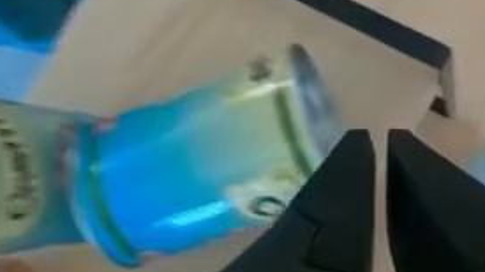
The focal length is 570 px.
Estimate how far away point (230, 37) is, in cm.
28.9
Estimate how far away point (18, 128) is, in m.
0.23
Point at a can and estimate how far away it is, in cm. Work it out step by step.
Location: (193, 168)
Edge pixels: (182, 96), (231, 232)
Span in pixels = sqrt((231 - 182)^2 + (232 - 96)^2) = 145 px
Actual span ≈ 5.6 cm
Depth = focal length * actual span / span in pixels = 570 * 5.6 / 145 = 22.0 cm
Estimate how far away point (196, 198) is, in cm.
21.0
